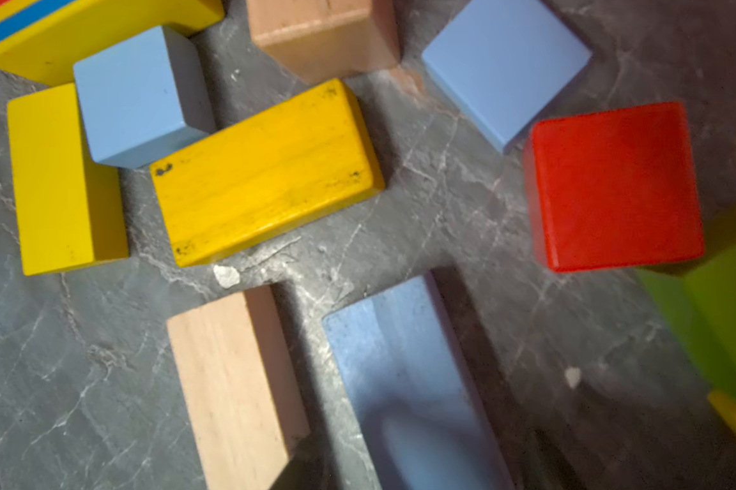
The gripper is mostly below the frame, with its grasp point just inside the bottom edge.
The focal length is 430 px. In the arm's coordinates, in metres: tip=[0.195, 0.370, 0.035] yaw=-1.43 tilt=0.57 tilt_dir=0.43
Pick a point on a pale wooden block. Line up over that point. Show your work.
Pale wooden block: pixel (232, 392)
Going straight down, the gripper lands at: (428, 445)
Error right in the image: about -0.051 m
Error up in the image: about 0.008 m
Image right, in the arm's axes = (cos(yaw), sin(yaw)) = (cos(-1.43), sin(-1.43)) = (0.140, -0.990)
Image up, in the arm's axes = (-sin(yaw), cos(yaw)) = (0.990, 0.140)
Move = error right * image right + error up * image up = -0.051 * (0.140, -0.990) + 0.008 * (0.990, 0.140) = (0.001, 0.052) m
Goal = tip + move = (0.195, 0.370) + (0.001, 0.052) = (0.196, 0.422) m
Length of the move = sqrt(0.001^2 + 0.052^2) = 0.052 m
Lined up already (within 0.02 m)? 0.052 >= 0.02, so no
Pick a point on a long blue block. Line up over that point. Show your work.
Long blue block: pixel (398, 366)
Going straight down, the gripper lands at: (428, 445)
Error right in the image: about -0.007 m
Error up in the image: about 0.017 m
Image right, in the arm's axes = (cos(yaw), sin(yaw)) = (cos(-1.43), sin(-1.43)) = (0.140, -0.990)
Image up, in the arm's axes = (-sin(yaw), cos(yaw)) = (0.990, 0.140)
Move = error right * image right + error up * image up = -0.007 * (0.140, -0.990) + 0.017 * (0.990, 0.140) = (0.016, 0.009) m
Goal = tip + move = (0.195, 0.370) + (0.016, 0.009) = (0.211, 0.379) m
Length of the move = sqrt(0.016^2 + 0.009^2) = 0.018 m
Lined up already (within 0.02 m)? 0.018 < 0.02, so yes
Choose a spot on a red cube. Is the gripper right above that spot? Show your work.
Red cube: pixel (613, 187)
Going straight down, the gripper lands at: (428, 445)
Error right in the image: about 0.039 m
Error up in the image: about 0.055 m
Image right, in the arm's axes = (cos(yaw), sin(yaw)) = (cos(-1.43), sin(-1.43)) = (0.140, -0.990)
Image up, in the arm's axes = (-sin(yaw), cos(yaw)) = (0.990, 0.140)
Move = error right * image right + error up * image up = 0.039 * (0.140, -0.990) + 0.055 * (0.990, 0.140) = (0.060, -0.031) m
Goal = tip + move = (0.195, 0.370) + (0.060, -0.031) = (0.255, 0.339) m
Length of the move = sqrt(0.060^2 + (-0.031)^2) = 0.068 m
Lined up (within 0.02 m)? 0.068 >= 0.02, so no
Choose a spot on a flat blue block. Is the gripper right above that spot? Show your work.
Flat blue block: pixel (504, 57)
Going straight down, the gripper lands at: (428, 445)
Error right in the image: about 0.018 m
Error up in the image: about 0.087 m
Image right, in the arm's axes = (cos(yaw), sin(yaw)) = (cos(-1.43), sin(-1.43)) = (0.140, -0.990)
Image up, in the arm's axes = (-sin(yaw), cos(yaw)) = (0.990, 0.140)
Move = error right * image right + error up * image up = 0.018 * (0.140, -0.990) + 0.087 * (0.990, 0.140) = (0.089, -0.006) m
Goal = tip + move = (0.195, 0.370) + (0.089, -0.006) = (0.284, 0.364) m
Length of the move = sqrt(0.089^2 + (-0.006)^2) = 0.089 m
Lined up (within 0.02 m)? 0.089 >= 0.02, so no
